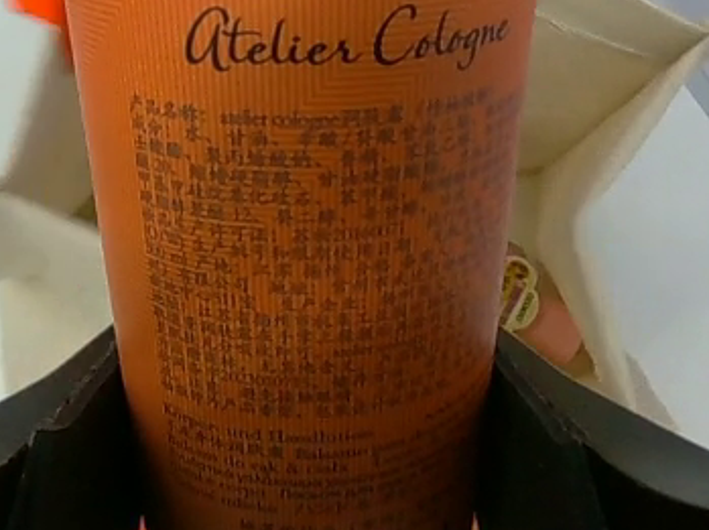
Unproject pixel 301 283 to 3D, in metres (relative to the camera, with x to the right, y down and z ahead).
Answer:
(-0.006, 0.002, 0.083)

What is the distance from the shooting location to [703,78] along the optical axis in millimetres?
533

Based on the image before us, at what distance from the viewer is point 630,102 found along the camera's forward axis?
277 millimetres

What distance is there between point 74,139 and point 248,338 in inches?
8.64

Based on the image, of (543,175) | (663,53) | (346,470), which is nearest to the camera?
(346,470)

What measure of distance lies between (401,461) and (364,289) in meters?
0.026

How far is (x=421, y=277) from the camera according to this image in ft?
0.286

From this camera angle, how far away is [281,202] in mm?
79

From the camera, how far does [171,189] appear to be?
8.1 centimetres

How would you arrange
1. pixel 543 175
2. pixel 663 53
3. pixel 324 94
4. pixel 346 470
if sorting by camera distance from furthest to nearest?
1. pixel 543 175
2. pixel 663 53
3. pixel 346 470
4. pixel 324 94

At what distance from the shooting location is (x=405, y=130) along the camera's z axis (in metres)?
0.078

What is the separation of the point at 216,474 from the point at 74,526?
0.018 meters

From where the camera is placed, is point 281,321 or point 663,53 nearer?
point 281,321

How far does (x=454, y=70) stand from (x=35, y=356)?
0.392m

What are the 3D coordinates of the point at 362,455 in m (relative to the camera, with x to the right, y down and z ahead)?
(0.001, 0.023, 0.096)

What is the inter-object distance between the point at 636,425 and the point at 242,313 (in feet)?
0.154

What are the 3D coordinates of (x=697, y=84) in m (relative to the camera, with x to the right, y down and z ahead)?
(0.227, -0.120, 0.530)

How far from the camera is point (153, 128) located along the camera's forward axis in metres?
0.078

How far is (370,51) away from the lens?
7.3cm

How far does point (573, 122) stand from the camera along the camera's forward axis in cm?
31.4

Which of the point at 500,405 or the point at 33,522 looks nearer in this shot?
the point at 33,522

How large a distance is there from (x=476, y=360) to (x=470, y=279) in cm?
1.5

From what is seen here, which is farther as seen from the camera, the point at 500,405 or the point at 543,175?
the point at 543,175
